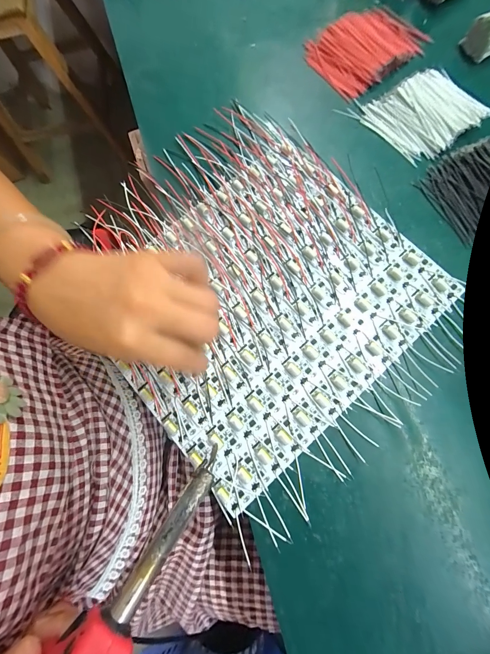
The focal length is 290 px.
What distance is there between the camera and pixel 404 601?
21.7 centimetres

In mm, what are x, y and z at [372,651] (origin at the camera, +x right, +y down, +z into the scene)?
(92, 235, 207)

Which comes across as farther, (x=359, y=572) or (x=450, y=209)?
(x=450, y=209)

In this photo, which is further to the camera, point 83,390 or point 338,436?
point 83,390

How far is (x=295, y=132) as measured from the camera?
1.021 ft

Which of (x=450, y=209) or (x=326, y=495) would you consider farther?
(x=450, y=209)

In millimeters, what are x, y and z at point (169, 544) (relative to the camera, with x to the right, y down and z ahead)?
(-46, 133, 174)

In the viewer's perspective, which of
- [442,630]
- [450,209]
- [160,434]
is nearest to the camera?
[442,630]

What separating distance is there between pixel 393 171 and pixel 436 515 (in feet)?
1.064

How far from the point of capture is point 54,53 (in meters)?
0.816

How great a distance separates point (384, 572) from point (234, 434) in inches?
6.11

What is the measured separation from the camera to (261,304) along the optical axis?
0.884 feet

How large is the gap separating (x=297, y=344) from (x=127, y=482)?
0.713 feet

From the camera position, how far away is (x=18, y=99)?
126.0 centimetres

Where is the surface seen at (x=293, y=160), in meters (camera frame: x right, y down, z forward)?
(0.052, -0.178, 0.305)

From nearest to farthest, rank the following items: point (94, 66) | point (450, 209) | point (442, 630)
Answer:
point (442, 630), point (450, 209), point (94, 66)

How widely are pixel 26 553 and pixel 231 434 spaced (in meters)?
0.152

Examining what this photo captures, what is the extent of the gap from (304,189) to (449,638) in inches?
15.49

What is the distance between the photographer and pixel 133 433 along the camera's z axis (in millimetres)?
303

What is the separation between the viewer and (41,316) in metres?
0.191

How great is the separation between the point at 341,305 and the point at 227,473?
0.182m

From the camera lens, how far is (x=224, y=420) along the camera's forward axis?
0.251 meters

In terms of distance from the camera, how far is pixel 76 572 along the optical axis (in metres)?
0.258
